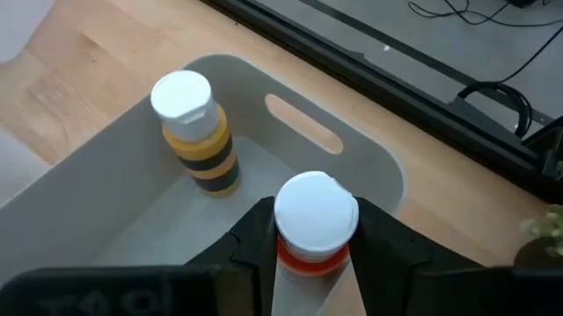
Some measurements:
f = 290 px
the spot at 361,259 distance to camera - 8.5 cm
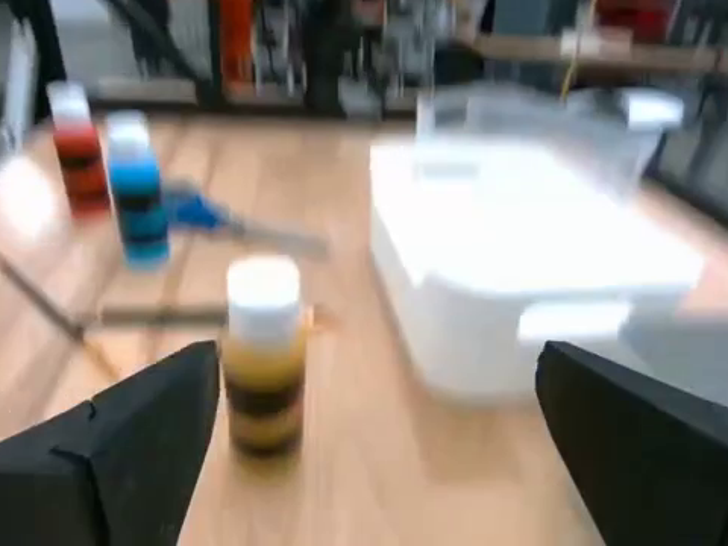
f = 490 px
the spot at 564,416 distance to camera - 9.6 cm
